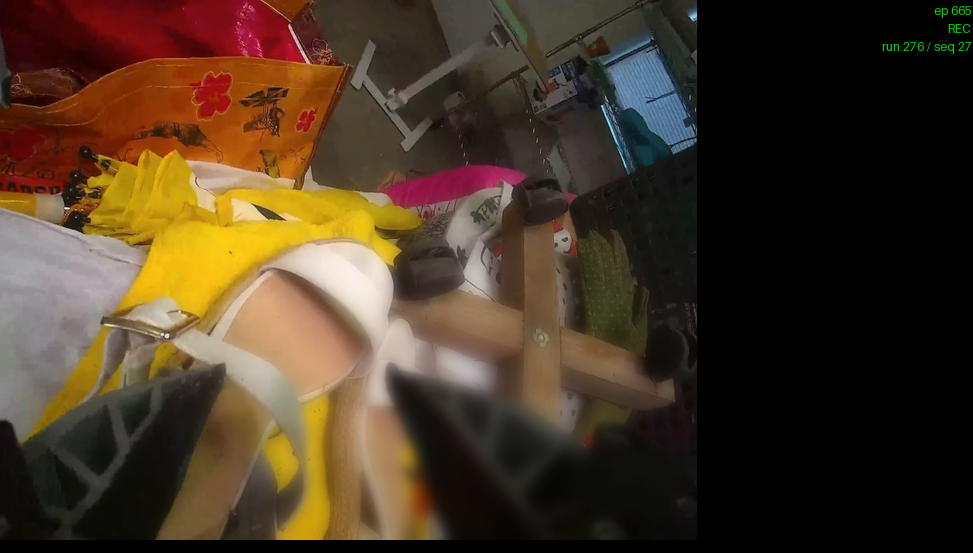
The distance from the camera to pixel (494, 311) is 33.1 cm.
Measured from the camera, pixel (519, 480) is 7.6 cm away.
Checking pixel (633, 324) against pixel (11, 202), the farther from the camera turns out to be pixel (633, 324).
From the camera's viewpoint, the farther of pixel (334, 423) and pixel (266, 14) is pixel (266, 14).
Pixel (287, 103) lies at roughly 33.4 cm from the camera.
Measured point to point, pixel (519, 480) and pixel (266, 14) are 48.3 cm apart.
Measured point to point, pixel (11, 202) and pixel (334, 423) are 24.5 cm apart.
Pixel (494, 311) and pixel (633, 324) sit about 21.1 cm from each other.
